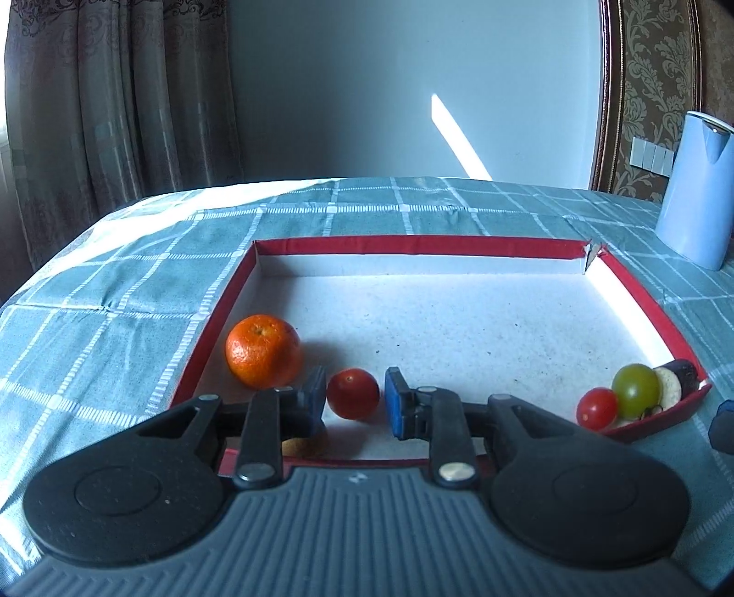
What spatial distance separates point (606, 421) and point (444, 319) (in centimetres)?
13.3

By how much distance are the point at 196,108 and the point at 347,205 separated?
86.9cm

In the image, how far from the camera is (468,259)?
0.282 m

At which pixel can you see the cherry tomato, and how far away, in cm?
(352, 393), 14.4 cm

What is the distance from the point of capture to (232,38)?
92.6cm

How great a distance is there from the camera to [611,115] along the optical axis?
681 mm

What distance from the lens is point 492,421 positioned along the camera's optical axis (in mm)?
87

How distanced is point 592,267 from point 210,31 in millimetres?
1309

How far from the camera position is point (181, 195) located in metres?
0.538

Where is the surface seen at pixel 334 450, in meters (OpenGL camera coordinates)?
(-0.011, -0.077, -0.154)

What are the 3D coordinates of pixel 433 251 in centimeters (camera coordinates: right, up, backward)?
(6.3, 3.3, -28.0)

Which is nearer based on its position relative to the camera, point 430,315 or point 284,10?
point 430,315

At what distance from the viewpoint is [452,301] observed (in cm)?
25.6

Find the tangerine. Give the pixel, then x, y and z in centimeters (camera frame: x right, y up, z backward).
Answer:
[262, 350], at (-4.9, -3.0, -17.2)

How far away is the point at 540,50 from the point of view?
0.729 meters

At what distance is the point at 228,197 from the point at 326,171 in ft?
2.304

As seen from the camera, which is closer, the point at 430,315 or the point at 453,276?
the point at 430,315

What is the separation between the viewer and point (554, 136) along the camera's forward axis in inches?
33.69

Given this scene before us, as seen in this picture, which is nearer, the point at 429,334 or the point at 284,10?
the point at 429,334
